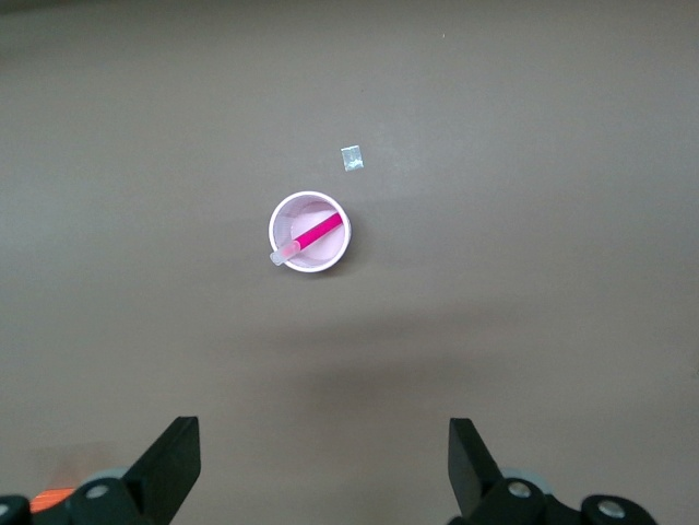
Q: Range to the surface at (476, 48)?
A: ~53.2 centimetres.
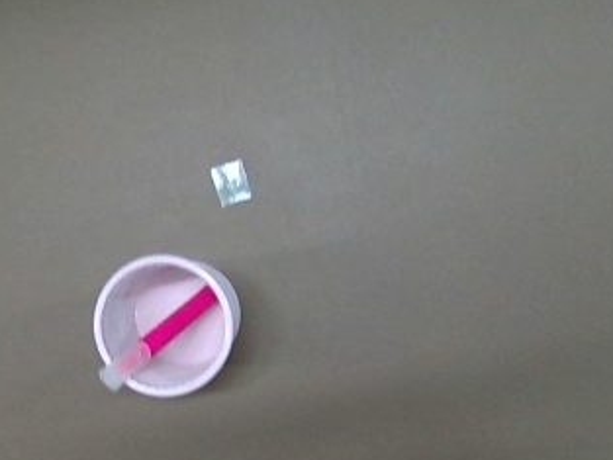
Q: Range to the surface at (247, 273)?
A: ~56.9 centimetres.
